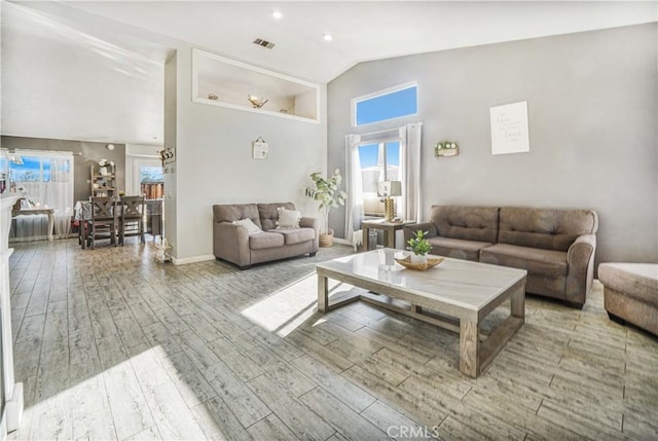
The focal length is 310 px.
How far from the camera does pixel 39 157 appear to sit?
7434 mm

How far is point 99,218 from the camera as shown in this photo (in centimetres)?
597

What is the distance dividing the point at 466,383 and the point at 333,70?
5585 millimetres

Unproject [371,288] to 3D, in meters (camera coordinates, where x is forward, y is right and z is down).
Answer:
(2.26, 0.32, 0.50)

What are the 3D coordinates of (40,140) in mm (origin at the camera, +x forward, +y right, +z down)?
(7559, -7130, -1983)

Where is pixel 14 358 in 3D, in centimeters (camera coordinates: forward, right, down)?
(197, -203, 89)

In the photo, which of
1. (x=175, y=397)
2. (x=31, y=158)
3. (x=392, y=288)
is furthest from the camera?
(x=31, y=158)

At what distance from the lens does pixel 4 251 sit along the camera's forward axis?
1317 millimetres

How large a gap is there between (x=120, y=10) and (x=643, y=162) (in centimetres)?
601

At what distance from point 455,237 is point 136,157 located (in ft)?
30.3

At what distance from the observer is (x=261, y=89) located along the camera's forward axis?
621 cm

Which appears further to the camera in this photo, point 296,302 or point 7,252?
point 296,302

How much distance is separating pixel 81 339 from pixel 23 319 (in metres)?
0.87

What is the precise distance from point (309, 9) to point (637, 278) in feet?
13.6

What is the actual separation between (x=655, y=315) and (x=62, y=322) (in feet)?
14.9

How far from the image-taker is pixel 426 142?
482cm

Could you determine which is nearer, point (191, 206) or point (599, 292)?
point (599, 292)

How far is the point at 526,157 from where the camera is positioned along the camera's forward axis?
3844 mm

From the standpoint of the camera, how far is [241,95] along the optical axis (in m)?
6.20

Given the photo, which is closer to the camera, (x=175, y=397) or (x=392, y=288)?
(x=175, y=397)

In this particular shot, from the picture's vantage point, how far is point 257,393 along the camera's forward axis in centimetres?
164

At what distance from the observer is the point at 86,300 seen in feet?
10.0

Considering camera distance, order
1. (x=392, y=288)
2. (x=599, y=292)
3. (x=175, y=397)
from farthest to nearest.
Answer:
(x=599, y=292), (x=392, y=288), (x=175, y=397)
